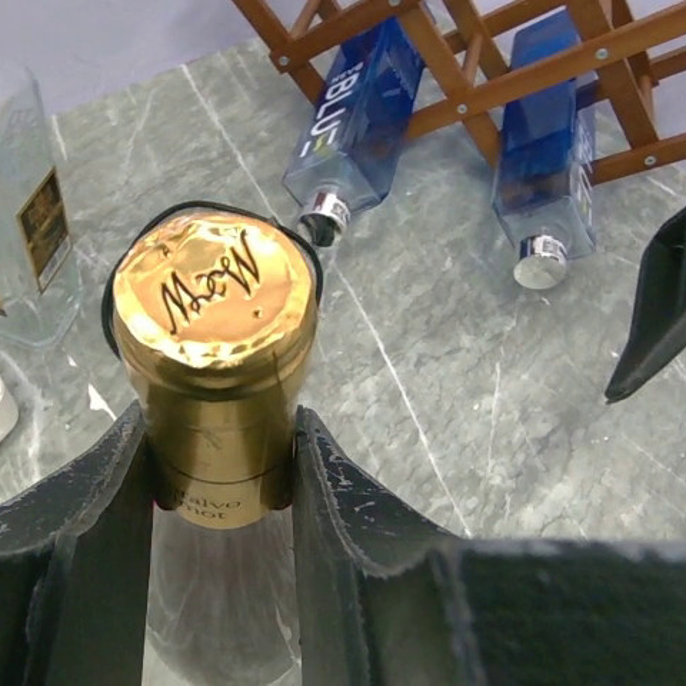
Not the length, the width: how wide is the silver cap located at column 539, row 270? Use a full sentence.
Answer:
In reality, the silver cap located at column 539, row 270 is 3.1 cm wide.
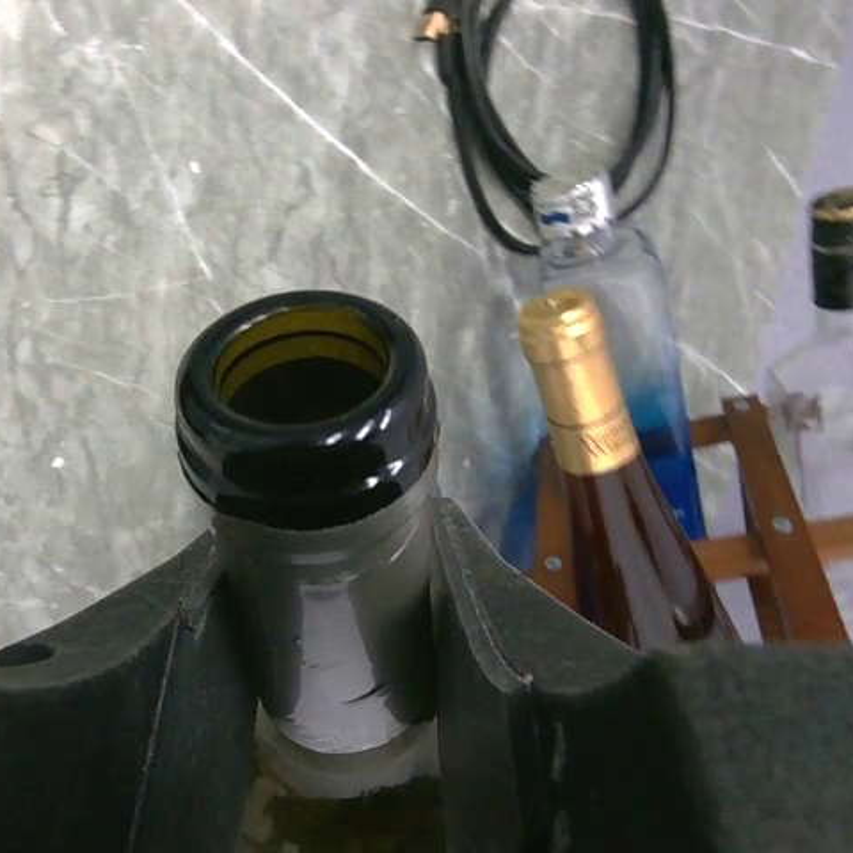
Not the length, the width: how wide is the gold cap located at column 564, row 338? Use a full sentence.
Answer:
In reality, the gold cap located at column 564, row 338 is 2.7 cm wide.
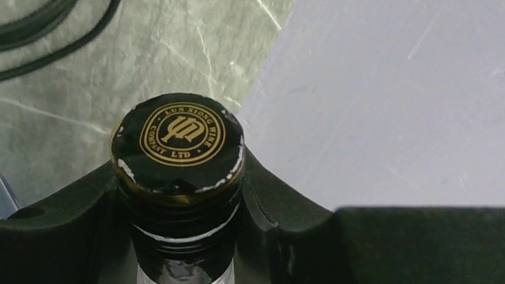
Not the length, the width: how wide is the black cap? Use a full sentence.
Answer:
In reality, the black cap is 3.0 cm wide.
